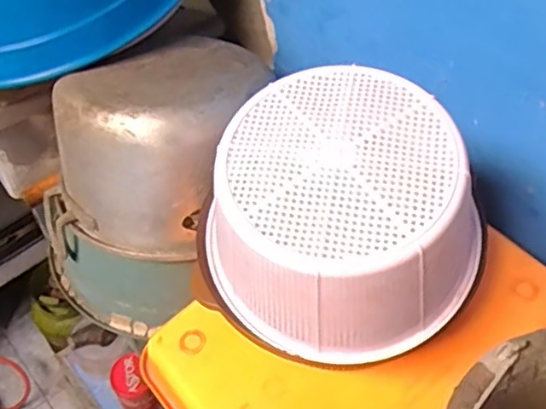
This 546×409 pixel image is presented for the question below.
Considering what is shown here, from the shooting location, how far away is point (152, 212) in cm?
58.4

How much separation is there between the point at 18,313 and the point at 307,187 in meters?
2.442

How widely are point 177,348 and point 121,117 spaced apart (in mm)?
213

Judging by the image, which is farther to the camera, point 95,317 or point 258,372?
point 95,317

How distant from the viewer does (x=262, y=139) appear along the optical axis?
411 millimetres

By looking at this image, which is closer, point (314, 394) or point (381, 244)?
point (381, 244)

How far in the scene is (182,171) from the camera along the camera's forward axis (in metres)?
0.566

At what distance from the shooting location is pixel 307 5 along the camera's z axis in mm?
720

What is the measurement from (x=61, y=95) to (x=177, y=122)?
4.95 inches

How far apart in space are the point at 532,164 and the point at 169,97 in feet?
1.154

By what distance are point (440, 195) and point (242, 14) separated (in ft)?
1.881

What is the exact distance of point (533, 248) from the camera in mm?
639

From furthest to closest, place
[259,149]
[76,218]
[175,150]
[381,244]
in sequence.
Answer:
[76,218] → [175,150] → [259,149] → [381,244]

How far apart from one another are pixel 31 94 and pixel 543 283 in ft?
1.856

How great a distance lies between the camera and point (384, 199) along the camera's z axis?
1.241 ft

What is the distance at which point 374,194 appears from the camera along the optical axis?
1.249 feet

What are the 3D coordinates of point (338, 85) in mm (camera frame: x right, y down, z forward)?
(46, -83, 429)

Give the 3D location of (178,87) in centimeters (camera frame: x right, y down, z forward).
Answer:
(-8.9, -11.0, 57.4)

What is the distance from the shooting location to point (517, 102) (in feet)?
1.858

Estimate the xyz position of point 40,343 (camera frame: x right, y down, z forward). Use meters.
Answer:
(-0.916, 0.550, 2.394)

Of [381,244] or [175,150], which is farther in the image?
[175,150]

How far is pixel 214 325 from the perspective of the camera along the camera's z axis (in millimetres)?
562

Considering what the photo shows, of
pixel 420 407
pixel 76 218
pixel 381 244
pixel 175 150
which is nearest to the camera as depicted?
pixel 381 244
